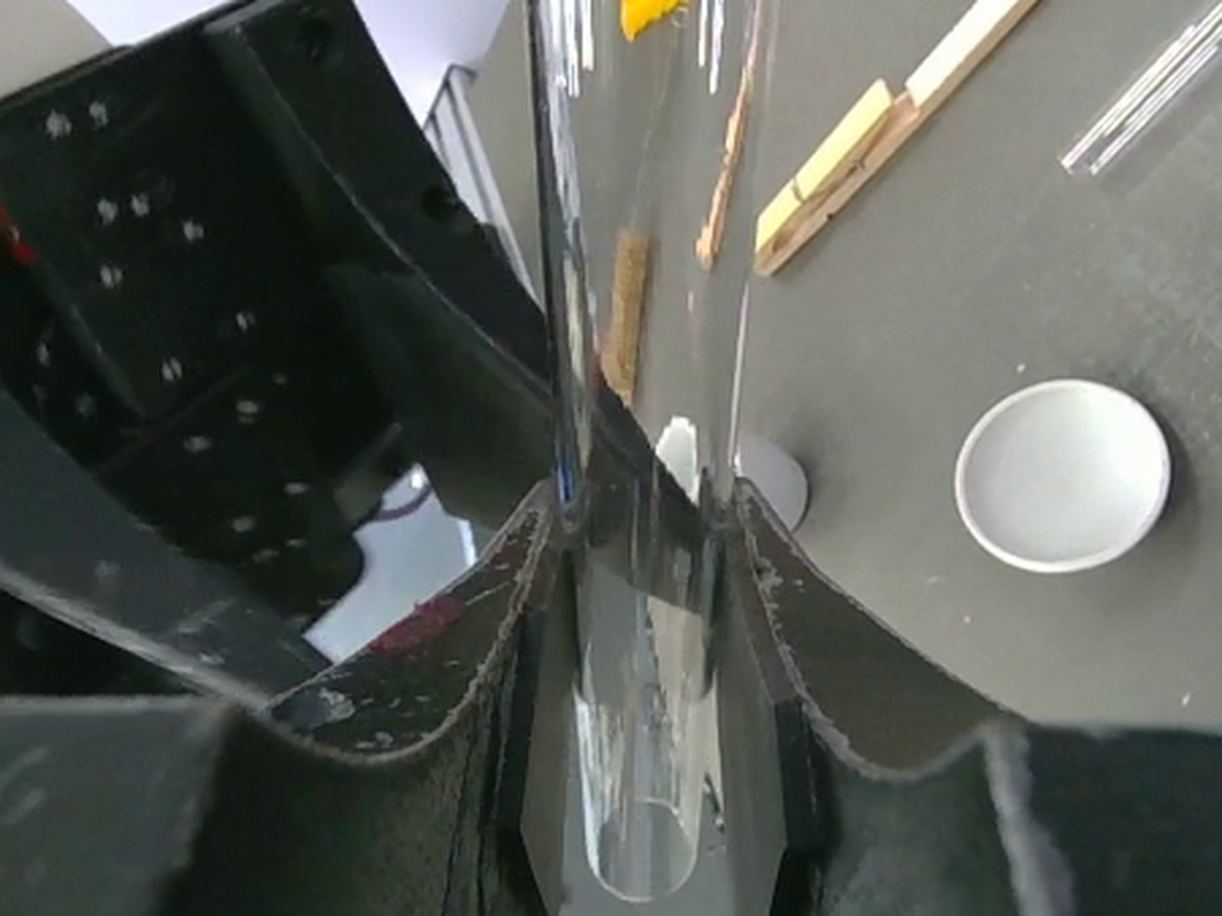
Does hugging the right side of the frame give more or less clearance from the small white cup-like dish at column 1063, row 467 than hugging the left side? less
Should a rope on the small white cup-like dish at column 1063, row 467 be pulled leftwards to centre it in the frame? yes
